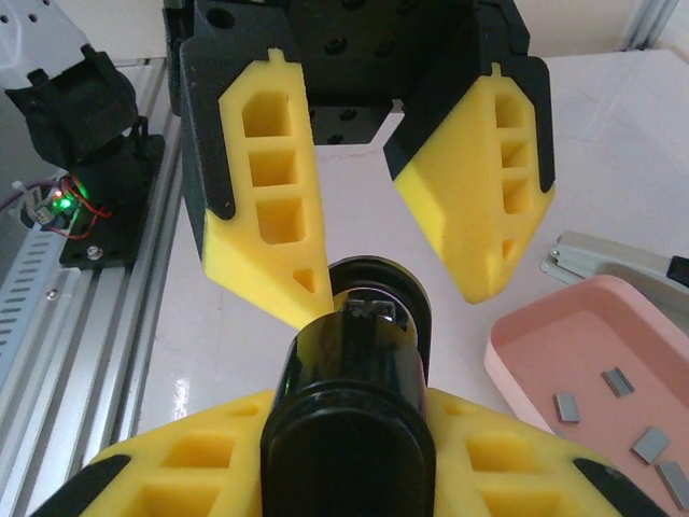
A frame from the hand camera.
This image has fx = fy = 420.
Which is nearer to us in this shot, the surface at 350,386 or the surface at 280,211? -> the surface at 350,386
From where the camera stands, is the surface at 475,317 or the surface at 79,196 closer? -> the surface at 475,317
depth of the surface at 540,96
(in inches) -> about 4.8 in
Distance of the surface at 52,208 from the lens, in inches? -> about 17.0 in
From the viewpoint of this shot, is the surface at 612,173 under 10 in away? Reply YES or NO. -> NO
